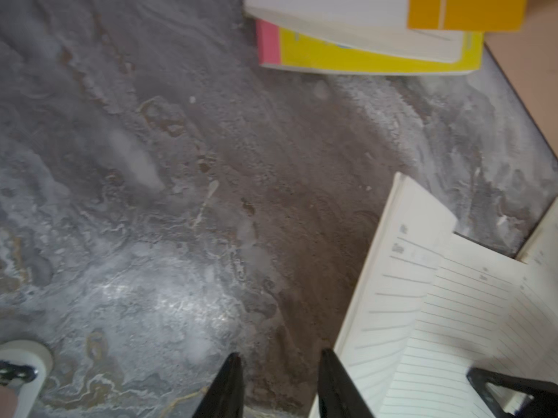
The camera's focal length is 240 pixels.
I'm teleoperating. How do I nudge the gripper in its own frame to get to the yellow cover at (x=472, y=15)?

right by 9.8 cm; up by 12.0 cm; forward by 9.4 cm

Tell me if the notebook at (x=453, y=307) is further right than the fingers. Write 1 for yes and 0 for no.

1

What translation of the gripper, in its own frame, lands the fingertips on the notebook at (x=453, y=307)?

right by 16.0 cm; down by 8.1 cm; forward by 10.7 cm

